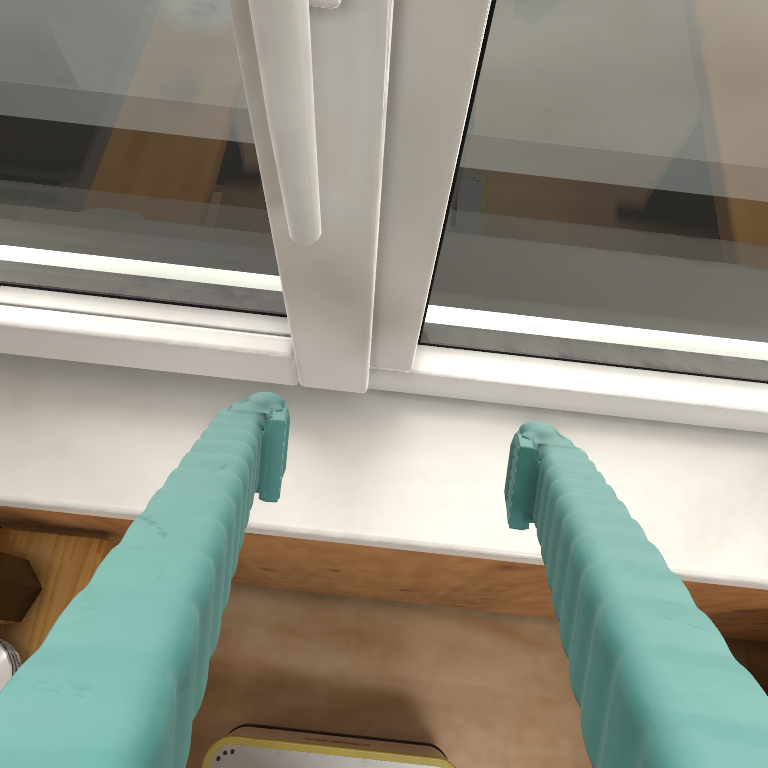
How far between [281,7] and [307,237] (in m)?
0.11

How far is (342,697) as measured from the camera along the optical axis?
1490mm

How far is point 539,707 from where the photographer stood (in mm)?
1502

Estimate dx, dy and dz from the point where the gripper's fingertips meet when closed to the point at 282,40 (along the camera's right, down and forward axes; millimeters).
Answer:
(-37, -138, -120)

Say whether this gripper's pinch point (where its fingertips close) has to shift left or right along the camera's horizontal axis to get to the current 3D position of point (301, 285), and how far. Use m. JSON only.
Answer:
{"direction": "left", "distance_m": 0.060}

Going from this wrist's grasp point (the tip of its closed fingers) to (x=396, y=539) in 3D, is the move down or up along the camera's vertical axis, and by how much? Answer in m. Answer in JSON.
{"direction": "down", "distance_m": 0.102}

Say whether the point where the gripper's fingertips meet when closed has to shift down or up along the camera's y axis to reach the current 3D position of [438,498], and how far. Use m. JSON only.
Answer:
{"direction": "down", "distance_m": 0.069}

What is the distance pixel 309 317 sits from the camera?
433 millimetres

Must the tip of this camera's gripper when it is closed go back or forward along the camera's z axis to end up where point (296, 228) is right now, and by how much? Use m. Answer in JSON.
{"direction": "back", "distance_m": 0.035}

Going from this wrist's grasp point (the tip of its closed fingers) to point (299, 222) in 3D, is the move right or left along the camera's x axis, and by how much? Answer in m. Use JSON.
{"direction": "left", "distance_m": 0.043}

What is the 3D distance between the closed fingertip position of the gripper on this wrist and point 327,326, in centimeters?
16.8

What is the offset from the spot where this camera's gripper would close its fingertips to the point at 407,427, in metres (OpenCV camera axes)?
(0.016, 0.006, 0.281)

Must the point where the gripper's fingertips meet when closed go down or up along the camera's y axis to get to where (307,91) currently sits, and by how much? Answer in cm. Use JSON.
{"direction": "up", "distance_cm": 13.3}

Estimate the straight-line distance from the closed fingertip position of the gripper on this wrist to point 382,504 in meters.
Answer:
0.26

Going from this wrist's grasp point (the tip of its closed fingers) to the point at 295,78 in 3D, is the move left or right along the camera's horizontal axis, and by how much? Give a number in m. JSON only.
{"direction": "left", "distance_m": 0.035}

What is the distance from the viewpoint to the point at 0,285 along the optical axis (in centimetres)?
50.8

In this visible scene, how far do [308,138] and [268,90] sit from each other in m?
0.02

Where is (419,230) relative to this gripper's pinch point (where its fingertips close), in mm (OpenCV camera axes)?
(15, -129, 66)

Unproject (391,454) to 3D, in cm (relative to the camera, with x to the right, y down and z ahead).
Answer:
(0.7, 6.6, 57.0)

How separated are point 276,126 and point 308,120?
0.037 ft
